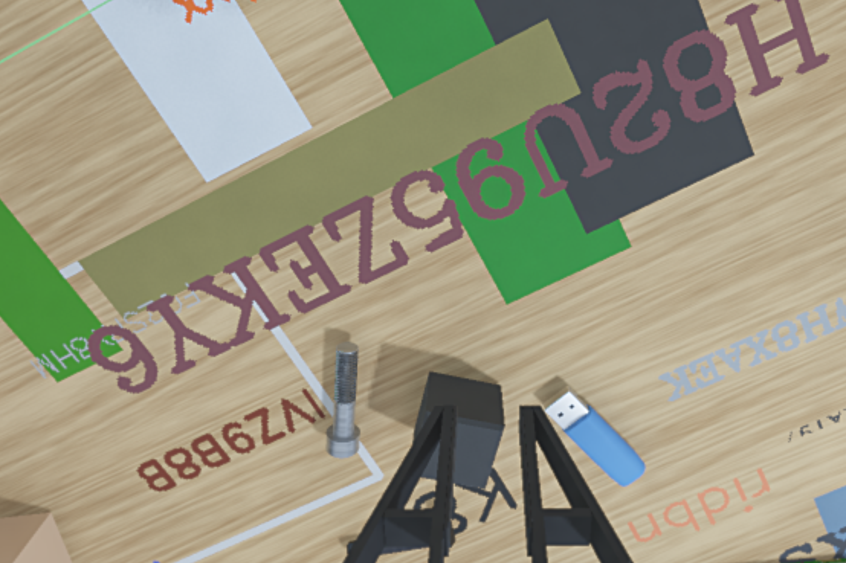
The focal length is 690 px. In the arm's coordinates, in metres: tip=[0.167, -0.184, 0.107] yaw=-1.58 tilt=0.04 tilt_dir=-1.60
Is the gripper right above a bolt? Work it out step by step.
Bolt: at (344, 406)
Where the gripper would land: (476, 218)
Error right in the picture ≈ -0.047 m
Error up in the picture ≈ -0.067 m
Picture right, in the arm's axes = (cos(yaw), sin(yaw)) = (cos(-1.58), sin(-1.58)) = (-0.009, -1.000)
Picture up, in the arm's axes = (-sin(yaw), cos(yaw)) = (1.000, -0.009)
Move = error right × picture right + error up × picture up = -0.047 × (-0.009, -1.000) + (-0.067) × (1.000, -0.009) = (-0.067, 0.048) m
Target = tip + move = (0.167, -0.184) + (-0.067, 0.048) = (0.100, -0.136) m
Length of the move = √((-0.067)² + 0.048²) = 0.082 m
Lined up (within 0.02 m)? 0.082 ≥ 0.02, so no
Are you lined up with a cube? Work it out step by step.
Cube: at (472, 423)
Where the gripper would land: (476, 218)
Error right in the picture ≈ -0.002 m
Error up in the picture ≈ -0.063 m
Picture right, in the arm's axes = (cos(yaw), sin(yaw)) = (cos(-1.58), sin(-1.58)) = (-0.009, -1.000)
Picture up, in the arm's axes = (-sin(yaw), cos(yaw)) = (1.000, -0.009)
Move = error right × picture right + error up × picture up = -0.002 × (-0.009, -1.000) + (-0.063) × (1.000, -0.009) = (-0.063, 0.003) m
Target = tip + move = (0.167, -0.184) + (-0.063, 0.003) = (0.104, -0.181) m
Length of the move = √((-0.063)² + 0.003²) = 0.063 m
Lined up (within 0.02 m)? 0.063 ≥ 0.02, so no
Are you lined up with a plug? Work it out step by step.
Plug: at (594, 437)
Where the gripper would land: (476, 218)
Error right in the picture ≈ 0.044 m
Error up in the picture ≈ -0.084 m
Picture right, in the arm's axes = (cos(yaw), sin(yaw)) = (cos(-1.58), sin(-1.58)) = (-0.009, -1.000)
Picture up, in the arm's axes = (-sin(yaw), cos(yaw)) = (1.000, -0.009)
Move = error right × picture right + error up × picture up = 0.044 × (-0.009, -1.000) + (-0.084) × (1.000, -0.009) = (-0.084, -0.043) m
Target = tip + move = (0.167, -0.184) + (-0.084, -0.043) = (0.083, -0.227) m
Length of the move = √((-0.084)² + (-0.043)²) = 0.094 m
Lined up (within 0.02 m)? 0.094 ≥ 0.02, so no
